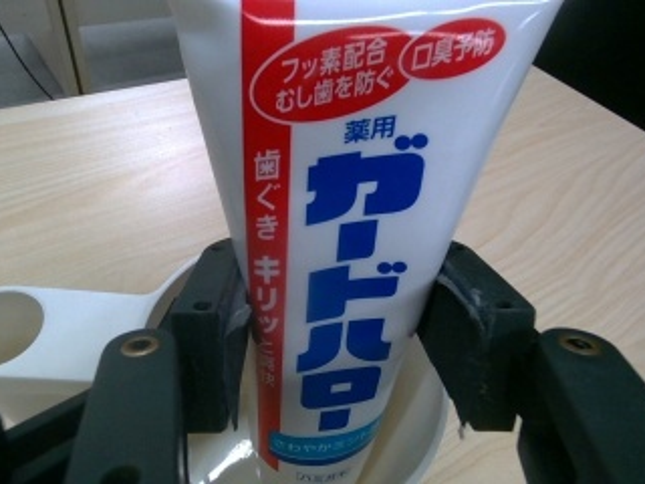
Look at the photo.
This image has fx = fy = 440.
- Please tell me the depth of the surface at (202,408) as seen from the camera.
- 72 mm
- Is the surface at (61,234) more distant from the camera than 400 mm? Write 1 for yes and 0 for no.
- 0
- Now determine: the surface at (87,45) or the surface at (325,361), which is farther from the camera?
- The surface at (87,45)
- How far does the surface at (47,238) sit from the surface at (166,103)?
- 147 mm
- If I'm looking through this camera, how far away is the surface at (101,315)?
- 99 mm
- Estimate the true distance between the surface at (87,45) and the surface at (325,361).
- 1733 mm
